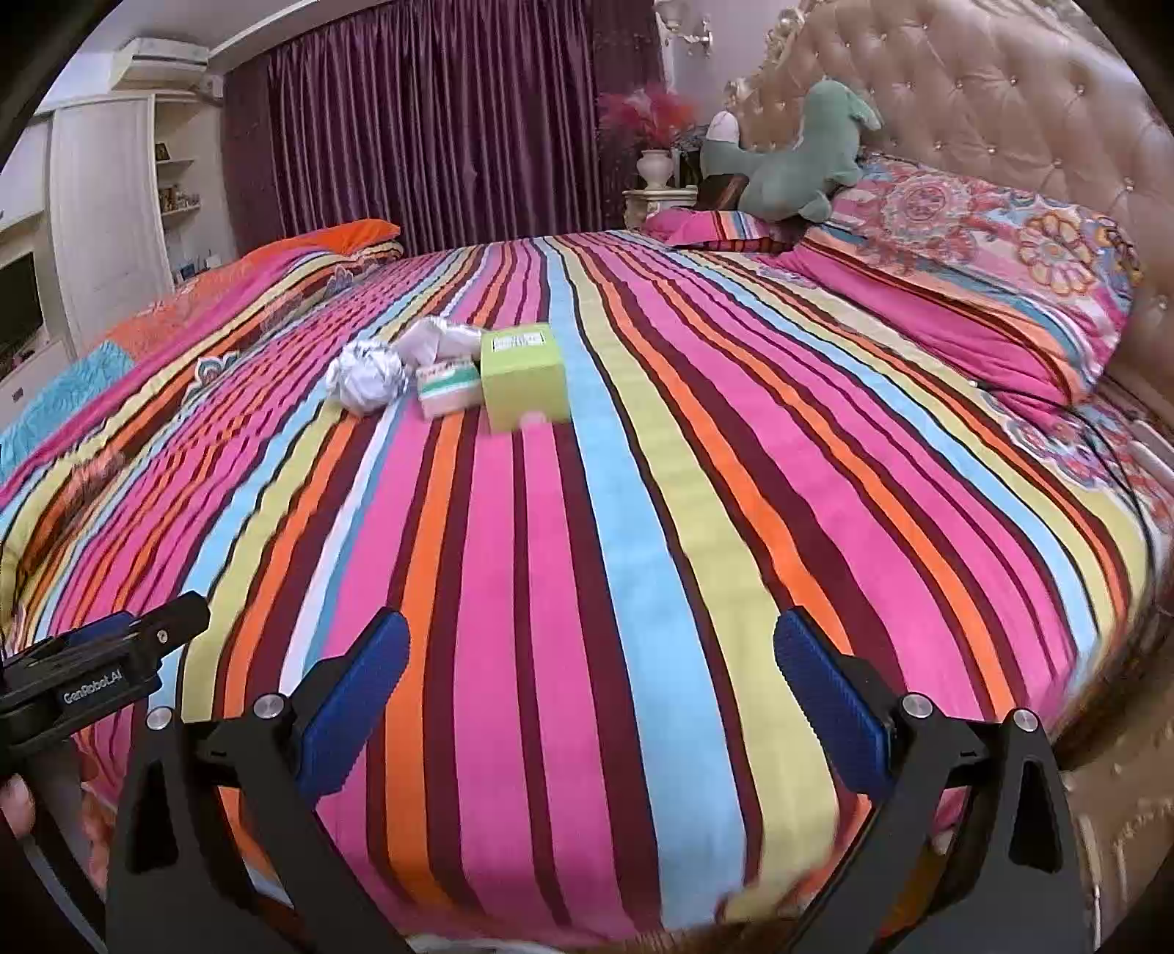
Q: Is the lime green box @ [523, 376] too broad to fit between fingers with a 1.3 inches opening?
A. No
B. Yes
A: B. Yes
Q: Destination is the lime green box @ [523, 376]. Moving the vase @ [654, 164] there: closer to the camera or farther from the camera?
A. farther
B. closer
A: B. closer
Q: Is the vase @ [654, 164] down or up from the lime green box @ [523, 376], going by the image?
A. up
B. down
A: A. up
